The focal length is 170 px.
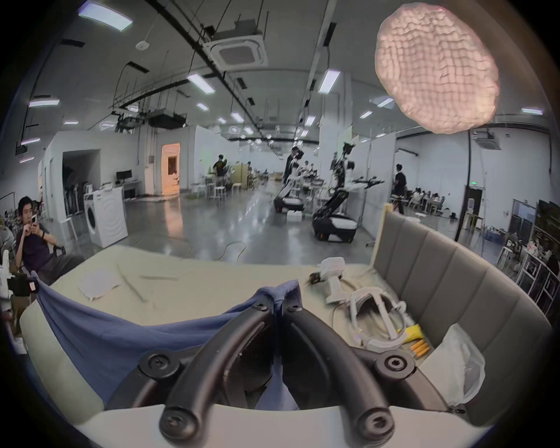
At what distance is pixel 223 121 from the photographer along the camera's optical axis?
20.511ft

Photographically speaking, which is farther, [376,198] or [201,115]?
[201,115]

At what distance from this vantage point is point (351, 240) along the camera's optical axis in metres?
2.44

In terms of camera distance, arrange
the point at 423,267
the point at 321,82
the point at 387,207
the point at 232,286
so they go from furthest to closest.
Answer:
1. the point at 321,82
2. the point at 387,207
3. the point at 232,286
4. the point at 423,267

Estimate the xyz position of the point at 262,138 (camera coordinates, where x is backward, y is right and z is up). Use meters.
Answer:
(-6.429, -0.760, 3.653)

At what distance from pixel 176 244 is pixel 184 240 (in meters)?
0.15

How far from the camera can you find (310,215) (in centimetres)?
382.1

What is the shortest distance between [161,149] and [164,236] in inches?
226.59

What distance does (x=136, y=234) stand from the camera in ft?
7.19

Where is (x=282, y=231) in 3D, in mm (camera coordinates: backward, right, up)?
(-2848, 44, -118)

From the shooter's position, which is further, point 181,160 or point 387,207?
point 181,160

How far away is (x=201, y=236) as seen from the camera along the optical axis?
241.1cm

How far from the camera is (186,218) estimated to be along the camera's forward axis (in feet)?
10.58

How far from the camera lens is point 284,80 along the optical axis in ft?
14.98

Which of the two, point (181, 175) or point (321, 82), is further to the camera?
point (181, 175)

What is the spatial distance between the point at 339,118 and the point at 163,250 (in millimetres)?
6184

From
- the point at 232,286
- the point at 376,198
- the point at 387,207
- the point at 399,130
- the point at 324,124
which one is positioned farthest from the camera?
the point at 399,130

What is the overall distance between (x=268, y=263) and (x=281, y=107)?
709.2cm

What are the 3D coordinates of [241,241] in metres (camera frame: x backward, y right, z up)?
(-2.370, -0.559, -0.245)

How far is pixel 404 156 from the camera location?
5937 millimetres

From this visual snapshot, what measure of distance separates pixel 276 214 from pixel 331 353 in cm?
376.5

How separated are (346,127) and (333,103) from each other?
100.1cm

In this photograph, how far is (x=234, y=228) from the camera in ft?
9.32
